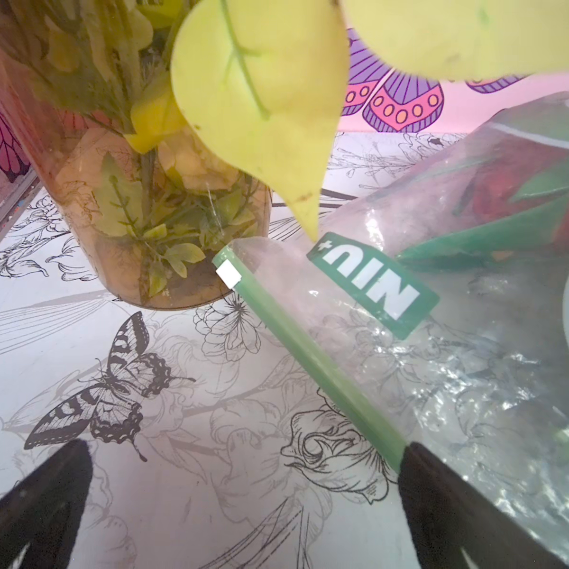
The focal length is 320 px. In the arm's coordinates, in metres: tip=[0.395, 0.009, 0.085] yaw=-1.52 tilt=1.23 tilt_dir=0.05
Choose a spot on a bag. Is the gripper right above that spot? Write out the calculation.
Bag: at (420, 323)
Going straight down, the gripper lands at: (249, 511)
Error right in the image ≈ 0.076 m
Error up in the image ≈ 0.054 m
Image right, in the arm's axes = (cos(yaw), sin(yaw)) = (cos(-1.52), sin(-1.52)) = (0.051, -0.999)
Image up, in the arm's axes = (-sin(yaw), cos(yaw)) = (0.999, 0.051)
Move = error right × image right + error up × image up = 0.076 × (0.051, -0.999) + 0.054 × (0.999, 0.051) = (0.058, -0.073) m
Goal = tip + move = (0.395, 0.009) + (0.058, -0.073) = (0.453, -0.064) m
Length of the move = √(0.058² + (-0.073)²) = 0.093 m
Lined up (within 0.02 m)? 0.093 ≥ 0.02, so no
